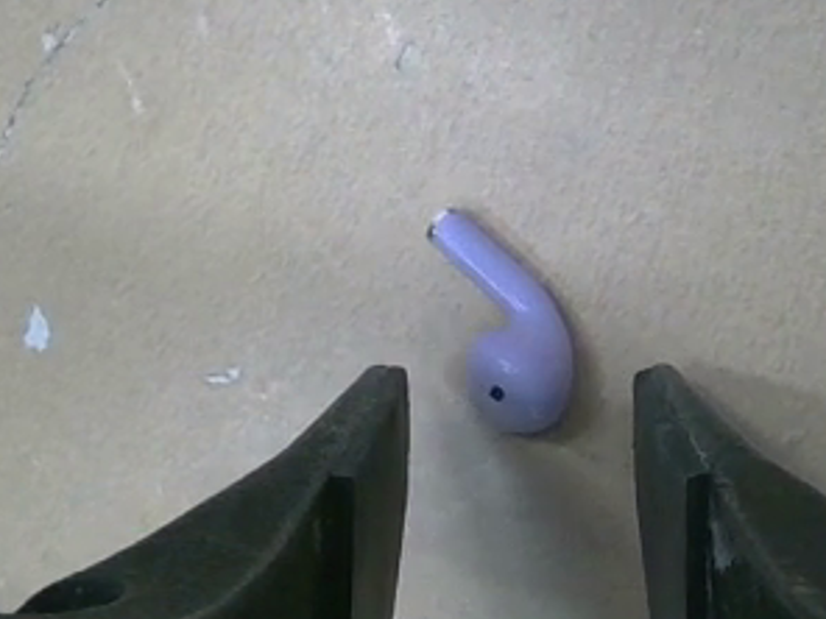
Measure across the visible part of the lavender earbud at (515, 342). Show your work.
Physical size ≈ 3.0 cm
Edges: (487, 230), (538, 433)
Size in pixels = √((538 - 487)² + (433 - 230)²) = 209 px
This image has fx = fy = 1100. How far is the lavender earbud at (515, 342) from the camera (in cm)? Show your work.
Distance from the camera = focal length · physical size / size in pixels = 1100 · 3.0 / 209 = 15.8 cm
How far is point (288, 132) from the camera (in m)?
0.167
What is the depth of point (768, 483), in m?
0.101
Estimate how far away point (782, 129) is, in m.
0.145
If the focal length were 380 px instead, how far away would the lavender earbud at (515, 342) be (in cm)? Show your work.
Distance from the camera = focal length · physical size / size in pixels = 380 · 3.0 / 209 = 5.5 cm
